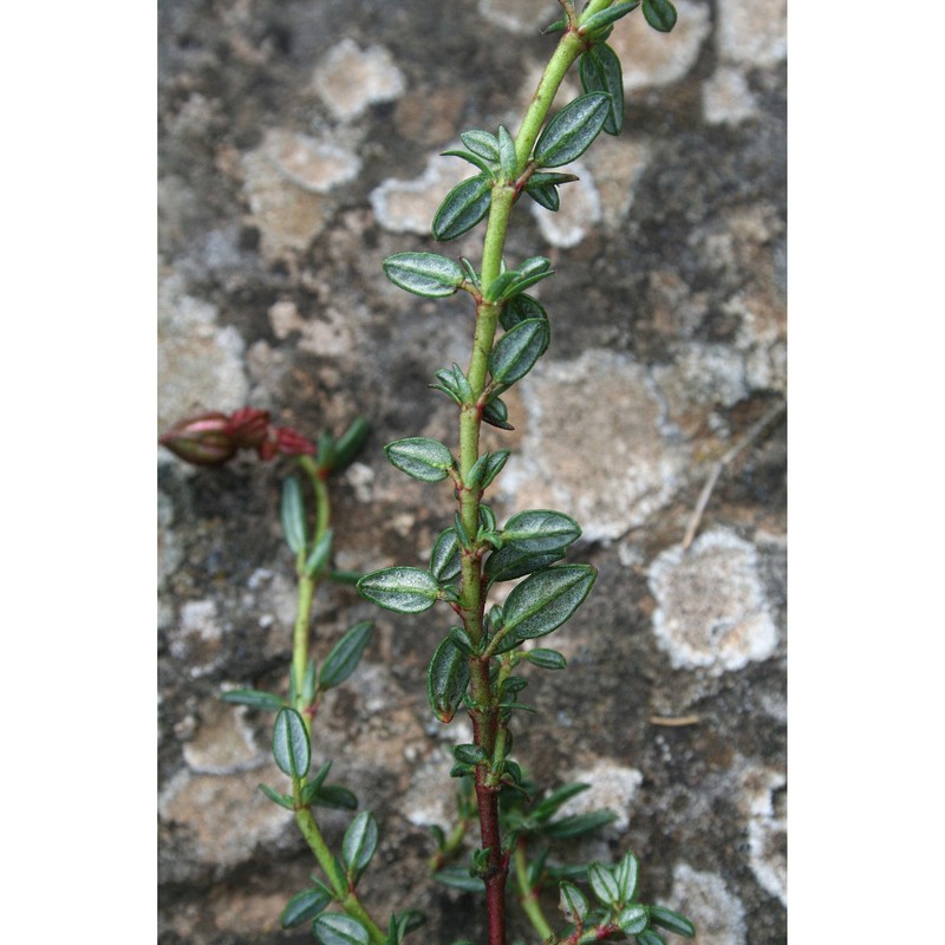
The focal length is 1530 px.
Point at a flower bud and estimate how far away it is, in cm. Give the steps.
Pixel: (201, 440)
Edges: (160, 438), (235, 443)
Apparent span = √((235 − 160)² + (443 − 438)²) = 75 px
Real span ≈ 1.1 cm
Depth = focal length × real span ÷ apparent span = 1530 × 1.1 ÷ 75 = 22.4 cm
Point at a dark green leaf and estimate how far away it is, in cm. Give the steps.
Pixel: (547, 599)
Edges: (506, 629), (593, 568)
Apparent span = √((593 − 506)² + (629 − 568)²) = 106 px
Real span ≈ 1.2 cm
Depth = focal length × real span ÷ apparent span = 1530 × 1.2 ÷ 106 = 17.3 cm
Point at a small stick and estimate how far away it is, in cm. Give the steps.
Pixel: (723, 464)
Edges: (683, 549), (782, 401)
Apparent span = √((782 − 683)² + (549 − 401)²) = 178 px
Real span ≈ 2.7 cm
Depth = focal length × real span ÷ apparent span = 1530 × 2.7 ÷ 178 = 23.2 cm
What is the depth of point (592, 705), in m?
0.223
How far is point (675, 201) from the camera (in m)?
0.234
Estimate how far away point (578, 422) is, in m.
0.229
